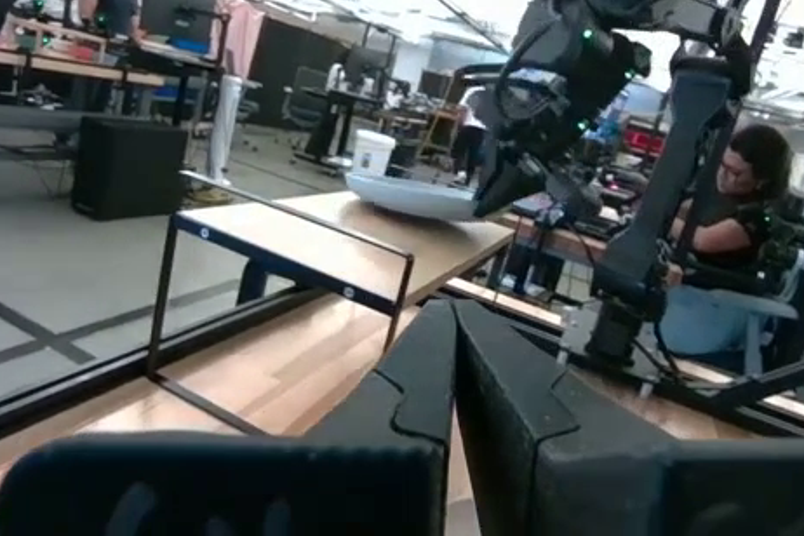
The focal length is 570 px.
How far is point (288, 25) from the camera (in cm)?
487.4
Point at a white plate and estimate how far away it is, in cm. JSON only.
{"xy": [411, 197], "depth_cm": 59.9}
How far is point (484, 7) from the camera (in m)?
4.70
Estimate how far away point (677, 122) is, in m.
0.69
